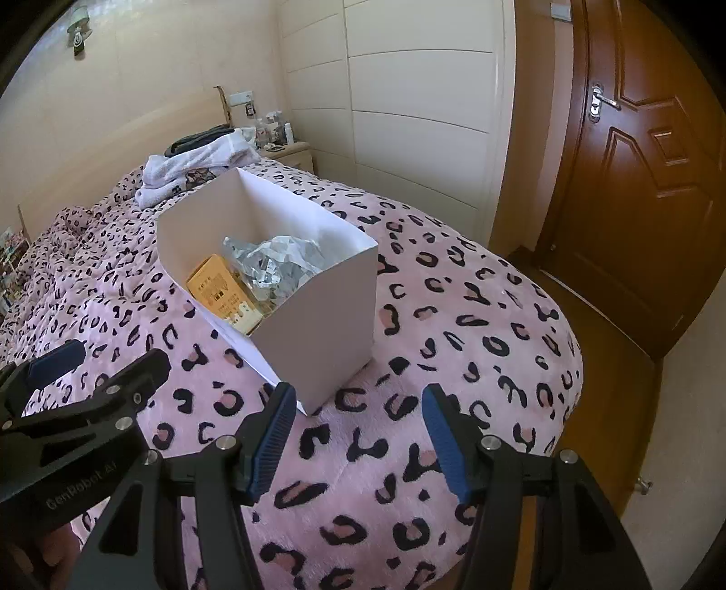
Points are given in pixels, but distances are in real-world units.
Distance (pixel 502,413, pixel 266,312) = 0.264m
depth to pixel 222,425 = 0.254m
pixel 266,312 camera distance = 0.251m
distance from camera to pixel 334,245 = 0.218m
